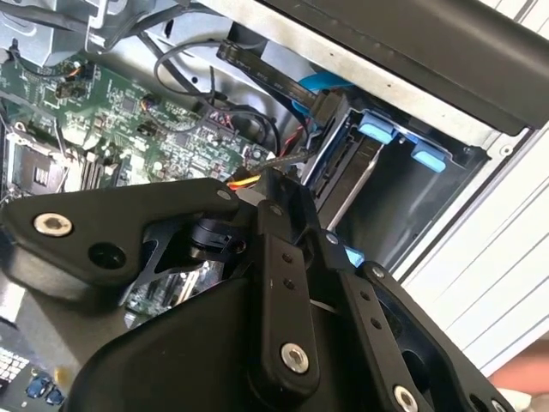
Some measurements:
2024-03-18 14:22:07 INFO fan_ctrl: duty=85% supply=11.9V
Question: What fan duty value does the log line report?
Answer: 85%

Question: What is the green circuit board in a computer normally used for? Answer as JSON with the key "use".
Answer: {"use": "connecting electronic components so they can work together"}

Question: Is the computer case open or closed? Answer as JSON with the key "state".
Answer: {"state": "open"}

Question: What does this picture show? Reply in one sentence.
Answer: A black robotic gripper is held over the inside of an opened computer case, with a green circuit board, cables and a drive bay with blue tabs in view.

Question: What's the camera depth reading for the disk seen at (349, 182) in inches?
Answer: About 7.4 inches.

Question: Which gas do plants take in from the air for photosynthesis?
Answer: Carbon dioxide

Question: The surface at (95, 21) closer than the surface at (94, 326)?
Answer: No.

